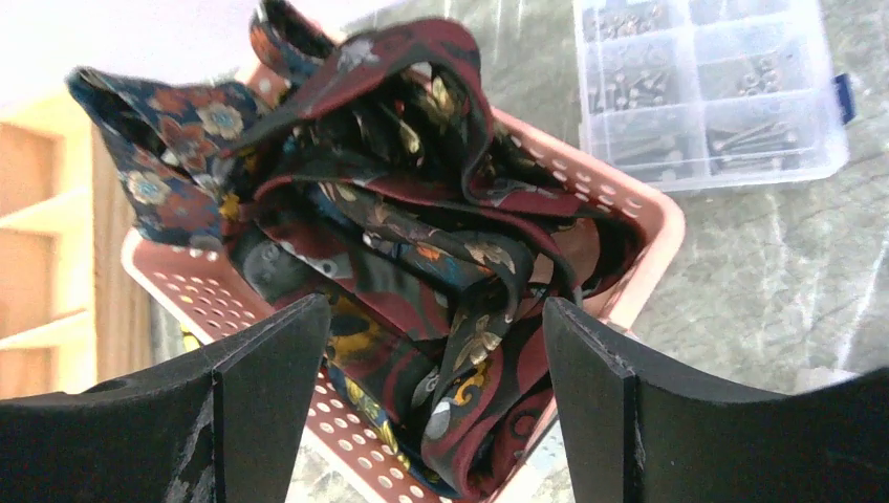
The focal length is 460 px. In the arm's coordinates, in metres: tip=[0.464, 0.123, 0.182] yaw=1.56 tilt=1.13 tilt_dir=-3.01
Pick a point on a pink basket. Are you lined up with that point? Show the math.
Pink basket: pixel (190, 278)
Where the gripper would land if lowered vertically: (486, 324)
Gap right in the picture ≈ -0.220 m
Gap up in the picture ≈ 0.039 m
Picture right, in the arm's axes = (cos(yaw), sin(yaw)) = (cos(1.56), sin(1.56)) = (0.011, 1.000)
Picture up, in the arm's axes = (-sin(yaw), cos(yaw)) = (-1.000, 0.011)
Move = gap right × picture right + gap up × picture up = -0.220 × (0.011, 1.000) + 0.039 × (-1.000, 0.011) = (-0.041, -0.220) m
Goal = tip + move = (0.464, 0.123) + (-0.041, -0.220) = (0.423, -0.097) m
Length of the move = √((-0.041)² + (-0.220)²) = 0.224 m
Lined up (within 0.02 m)? 0.224 ≥ 0.02, so no
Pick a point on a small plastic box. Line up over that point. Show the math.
Small plastic box: pixel (711, 104)
Where the gripper would land if lowered vertically: (486, 324)
Gap right in the picture ≈ 0.129 m
Gap up in the picture ≈ 0.137 m
Picture right, in the arm's axes = (cos(yaw), sin(yaw)) = (cos(1.56), sin(1.56)) = (0.011, 1.000)
Picture up, in the arm's axes = (-sin(yaw), cos(yaw)) = (-1.000, 0.011)
Move = gap right × picture right + gap up × picture up = 0.129 × (0.011, 1.000) + 0.137 × (-1.000, 0.011) = (-0.136, 0.131) m
Goal = tip + move = (0.464, 0.123) + (-0.136, 0.131) = (0.328, 0.254) m
Length of the move = √((-0.136)² + 0.131²) = 0.189 m
Lined up before moving (within 0.02 m)? 0.189 ≥ 0.02, so no
